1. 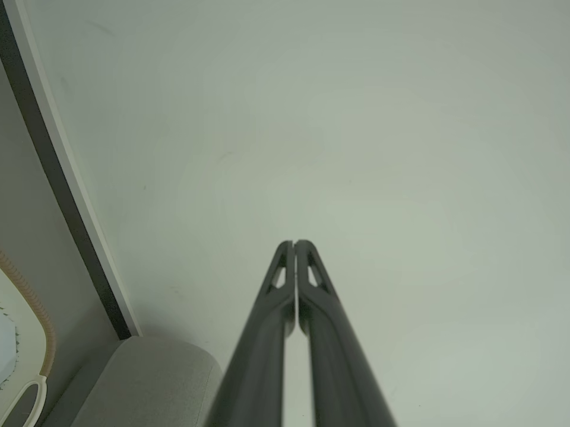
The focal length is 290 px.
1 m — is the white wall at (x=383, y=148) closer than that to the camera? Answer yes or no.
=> yes
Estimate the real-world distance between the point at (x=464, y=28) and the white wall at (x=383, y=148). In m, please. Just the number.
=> 0.220
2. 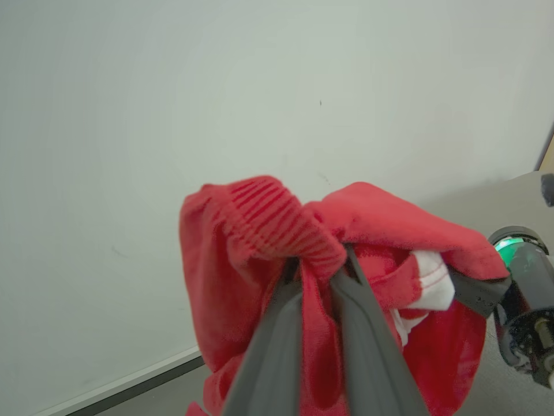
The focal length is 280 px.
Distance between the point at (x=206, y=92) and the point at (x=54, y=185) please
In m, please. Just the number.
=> 0.245
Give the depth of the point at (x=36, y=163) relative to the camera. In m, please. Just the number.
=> 0.391
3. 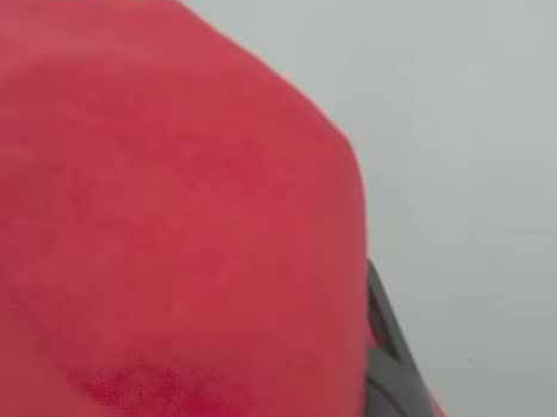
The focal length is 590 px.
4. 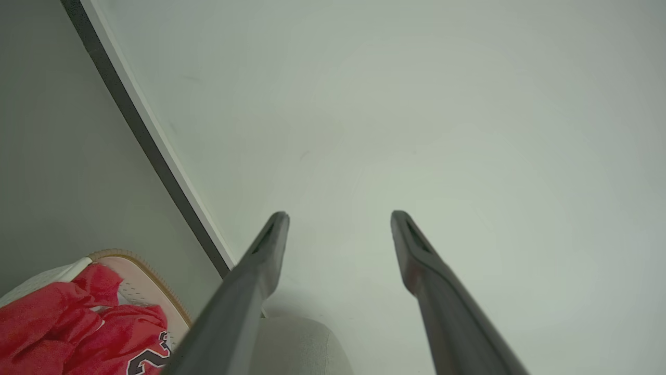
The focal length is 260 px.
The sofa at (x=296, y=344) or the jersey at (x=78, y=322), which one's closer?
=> jersey
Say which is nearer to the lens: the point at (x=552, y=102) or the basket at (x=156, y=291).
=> basket at (x=156, y=291)
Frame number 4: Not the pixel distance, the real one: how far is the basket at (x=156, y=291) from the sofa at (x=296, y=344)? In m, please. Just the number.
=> 0.370
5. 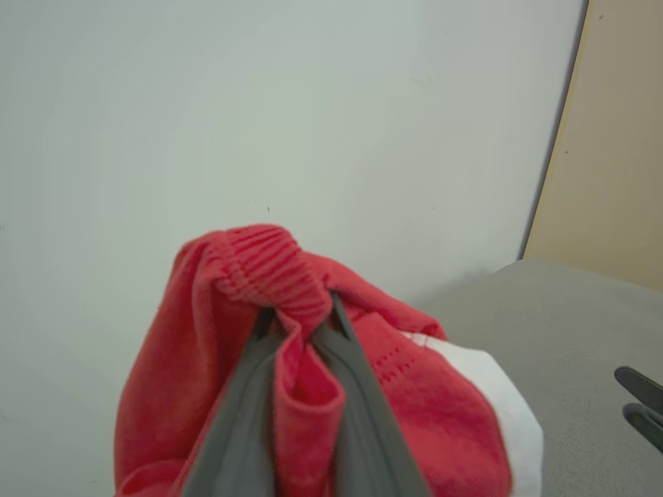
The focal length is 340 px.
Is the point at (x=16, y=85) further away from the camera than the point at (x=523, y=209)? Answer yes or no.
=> no
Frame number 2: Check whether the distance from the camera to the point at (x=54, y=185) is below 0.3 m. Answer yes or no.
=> no
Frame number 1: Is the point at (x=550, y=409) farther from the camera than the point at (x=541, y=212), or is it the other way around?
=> point at (x=550, y=409)
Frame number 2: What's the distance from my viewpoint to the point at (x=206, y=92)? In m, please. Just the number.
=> 0.450
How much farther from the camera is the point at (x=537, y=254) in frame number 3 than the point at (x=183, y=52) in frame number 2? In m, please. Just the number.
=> 0.096
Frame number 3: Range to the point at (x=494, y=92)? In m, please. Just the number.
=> 0.460
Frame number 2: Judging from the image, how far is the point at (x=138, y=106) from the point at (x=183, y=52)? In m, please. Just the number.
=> 0.097
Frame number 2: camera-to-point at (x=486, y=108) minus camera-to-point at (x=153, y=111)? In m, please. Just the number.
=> 0.369
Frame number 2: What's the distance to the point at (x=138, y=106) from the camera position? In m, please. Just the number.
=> 0.417
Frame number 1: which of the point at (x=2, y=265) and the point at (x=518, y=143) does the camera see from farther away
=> point at (x=518, y=143)
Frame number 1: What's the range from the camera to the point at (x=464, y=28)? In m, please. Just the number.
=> 0.457
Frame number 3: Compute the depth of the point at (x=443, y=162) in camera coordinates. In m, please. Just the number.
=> 0.522
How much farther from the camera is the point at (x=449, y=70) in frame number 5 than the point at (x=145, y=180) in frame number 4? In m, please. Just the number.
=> 0.204
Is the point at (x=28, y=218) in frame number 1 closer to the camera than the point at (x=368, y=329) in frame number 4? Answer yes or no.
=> yes
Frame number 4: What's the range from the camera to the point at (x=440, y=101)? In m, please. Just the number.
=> 0.514
